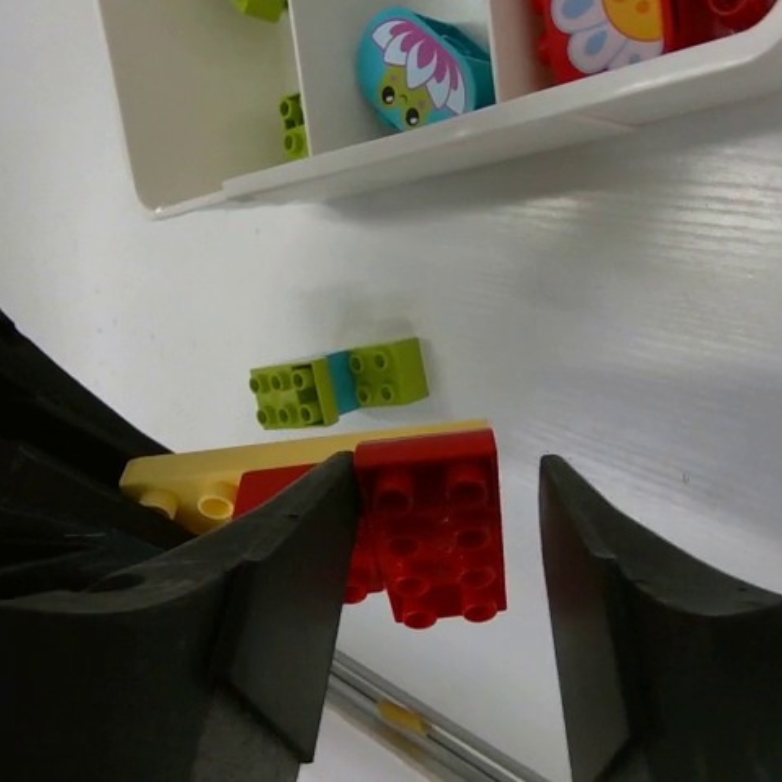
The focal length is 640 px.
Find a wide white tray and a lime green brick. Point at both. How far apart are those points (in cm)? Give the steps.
Wide white tray: pixel (202, 72), depth ≈ 29.7 cm
Lime green brick: pixel (386, 370), depth ≈ 31.4 cm
Difference in the image plane ≈ 16.3 cm
Depth difference = 31.4 - 29.7 = 1.7 cm
Straight-line distance = sqrt(difference in the image plane^2 + depth difference^2) = sqrt(16.3^2 + 1.7^2) = 16.4 cm
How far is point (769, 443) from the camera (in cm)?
24.1
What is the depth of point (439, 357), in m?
0.32
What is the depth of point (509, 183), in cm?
27.7
